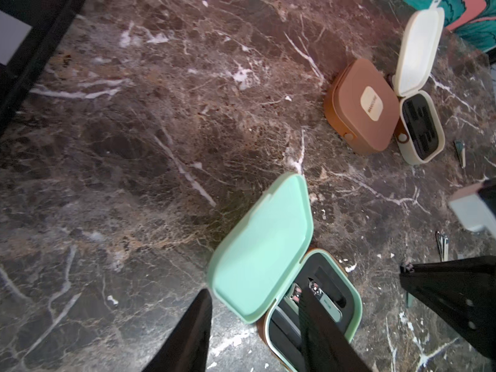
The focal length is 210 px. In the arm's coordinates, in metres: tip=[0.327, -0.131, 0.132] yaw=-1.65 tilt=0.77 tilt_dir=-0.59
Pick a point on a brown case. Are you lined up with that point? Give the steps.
Brown case: at (357, 106)
Spot straight below the gripper: (223, 275)
Offset right in the image ≈ 0.191 m
Offset up in the image ≈ 0.172 m
Image right, in the arm's axes = (cos(yaw), sin(yaw)) = (cos(-1.65), sin(-1.65)) = (-0.079, -0.997)
Image up, in the arm's axes = (-sin(yaw), cos(yaw)) = (0.997, -0.079)
Move = offset right · image right + offset up · image up = 0.191 · (-0.079, -0.997) + 0.172 · (0.997, -0.079) = (0.156, -0.204) m
Goal = tip + move = (0.327, -0.131) + (0.156, -0.204) = (0.483, -0.335) m
Length of the move = √(0.156² + (-0.204)²) = 0.257 m
Lined up (within 0.02 m)? 0.257 ≥ 0.02, so no
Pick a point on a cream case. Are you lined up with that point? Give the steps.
Cream case: at (422, 128)
Spot straight below the gripper: (223, 275)
Offset right in the image ≈ 0.372 m
Offset up in the image ≈ 0.180 m
Image right, in the arm's axes = (cos(yaw), sin(yaw)) = (cos(-1.65), sin(-1.65)) = (-0.079, -0.997)
Image up, in the arm's axes = (-sin(yaw), cos(yaw)) = (0.997, -0.079)
Move = offset right · image right + offset up · image up = 0.372 · (-0.079, -0.997) + 0.180 · (0.997, -0.079) = (0.150, -0.385) m
Goal = tip + move = (0.327, -0.131) + (0.150, -0.385) = (0.477, -0.516) m
Length of the move = √(0.150² + (-0.385)²) = 0.413 m
Lined up (within 0.02 m)? 0.413 ≥ 0.02, so no
